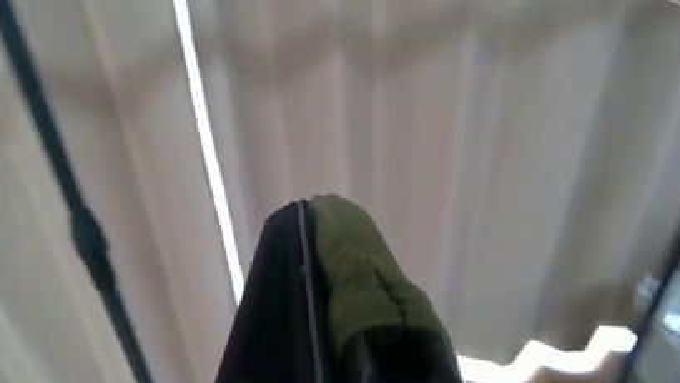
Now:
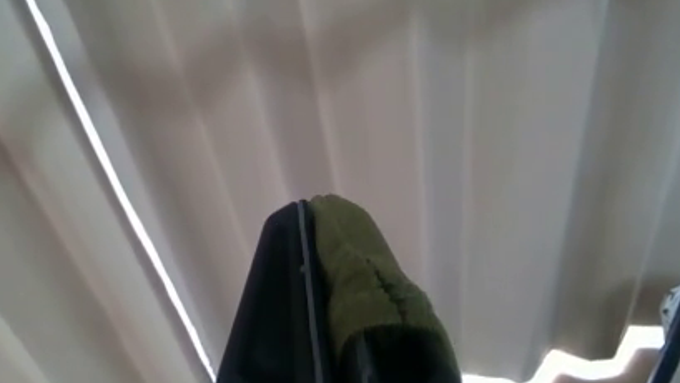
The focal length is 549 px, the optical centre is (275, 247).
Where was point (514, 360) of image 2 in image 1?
[501, 348]
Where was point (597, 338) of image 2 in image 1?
[573, 332]
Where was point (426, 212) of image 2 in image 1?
[452, 196]
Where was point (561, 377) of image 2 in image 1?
[542, 368]
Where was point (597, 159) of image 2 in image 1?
[594, 167]
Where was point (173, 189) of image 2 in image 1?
[250, 151]
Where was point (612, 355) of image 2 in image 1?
[583, 348]
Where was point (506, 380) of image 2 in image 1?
[490, 363]
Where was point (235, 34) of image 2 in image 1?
[327, 25]
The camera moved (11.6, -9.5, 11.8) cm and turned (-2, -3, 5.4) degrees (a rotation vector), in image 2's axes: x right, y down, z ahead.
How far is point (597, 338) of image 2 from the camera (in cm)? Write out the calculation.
Same point in image 1: (573, 332)
Lens distortion: small
Corrected for the turn = (573, 332) rotated by (2, 3, -5.4) degrees = (616, 284)
Shift in y = 284 − 338 = -54 px
Pixels from centre = 284 − 247 = 37 px
Depth = (focal length × move down − pixels from centre × move ahead) ÷ shift = (549 × (-9.5) − 37 × 11.8) ÷ (-54) = (-5215.5 − 436.6) ÷ (-54) = -5652.1 ÷ (-54) = 104.7 cm
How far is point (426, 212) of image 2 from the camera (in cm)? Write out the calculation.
Same point in image 1: (452, 196)
Lens distortion: small
Corrected for the turn = (452, 196) rotated by (2, 3, -5.4) degrees = (478, 157)
Shift in y = 157 − 212 = -55 px
Pixels from centre = 157 − 247 = -90 px
Depth = (focal length × move down − pixels from centre × move ahead) ÷ shift = (549 × (-9.5) − (-90) × 11.8) ÷ (-55) = (-5215.5 − (-1062)) ÷ (-55) = -4153.5 ÷ (-55) = 75.5 cm
